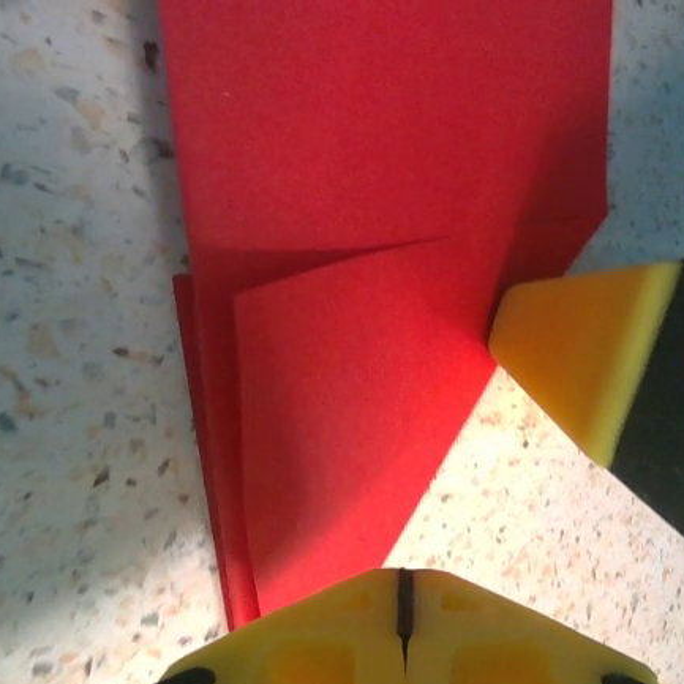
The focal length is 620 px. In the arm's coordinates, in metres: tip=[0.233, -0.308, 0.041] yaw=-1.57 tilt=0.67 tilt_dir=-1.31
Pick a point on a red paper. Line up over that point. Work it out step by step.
Red paper: at (340, 125)
Going straight down, the gripper lands at: (312, 522)
Gap right in the picture ≈ 0.008 m
Gap up in the picture ≈ 0.070 m
Picture right, in the arm's axes = (cos(yaw), sin(yaw)) = (cos(-1.57), sin(-1.57)) = (0.001, -1.000)
Picture up, in the arm's axes = (-sin(yaw), cos(yaw)) = (1.000, 0.001)
Move = gap right × picture right + gap up × picture up = 0.008 × (0.001, -1.000) + 0.070 × (1.000, 0.001) = (0.070, -0.008) m
Target = tip + move = (0.233, -0.308) + (0.070, -0.008) = (0.303, -0.316) m
Length of the move = √(0.070² + (-0.008)²) = 0.070 m
Already lined up (within 0.02 m)? 0.070 ≥ 0.02, so no
